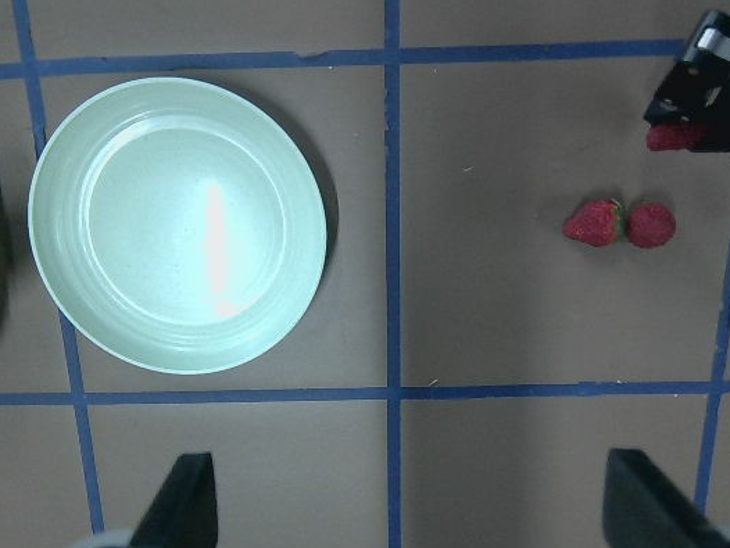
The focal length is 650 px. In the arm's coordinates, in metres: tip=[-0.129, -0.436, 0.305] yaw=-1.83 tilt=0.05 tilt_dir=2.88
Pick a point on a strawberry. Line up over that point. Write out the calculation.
Strawberry: at (596, 225)
Going straight down, the gripper lands at: (387, 250)
Error right in the picture ≈ 0.136 m
Error up in the picture ≈ 0.018 m
Picture right, in the arm's axes = (cos(yaw), sin(yaw)) = (cos(-1.83), sin(-1.83)) = (-0.256, -0.967)
Picture up, in the arm's axes = (-sin(yaw), cos(yaw)) = (0.967, -0.256)
Move = error right · picture right + error up · picture up = 0.136 · (-0.256, -0.967) + 0.018 · (0.967, -0.256) = (-0.017, -0.136) m
Target = tip + move = (-0.129, -0.436) + (-0.017, -0.136) = (-0.146, -0.572) m
Distance to move = √((-0.017)² + (-0.136)²) = 0.137 m
Lined up before moving (within 0.02 m)? 0.137 ≥ 0.02, so no
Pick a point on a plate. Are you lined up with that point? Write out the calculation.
Plate: at (176, 222)
Going straight down, the gripper lands at: (387, 250)
Error right in the picture ≈ -0.146 m
Error up in the picture ≈ 0.023 m
Picture right, in the arm's axes = (cos(yaw), sin(yaw)) = (cos(-1.83), sin(-1.83)) = (-0.256, -0.967)
Picture up, in the arm's axes = (-sin(yaw), cos(yaw)) = (0.967, -0.256)
Move = error right · picture right + error up · picture up = -0.146 · (-0.256, -0.967) + 0.023 · (0.967, -0.256) = (0.060, 0.135) m
Target = tip + move = (-0.129, -0.436) + (0.060, 0.135) = (-0.069, -0.301) m
Distance to move = √(0.060² + 0.135²) = 0.148 m
Lined up (within 0.02 m)? 0.148 ≥ 0.02, so no
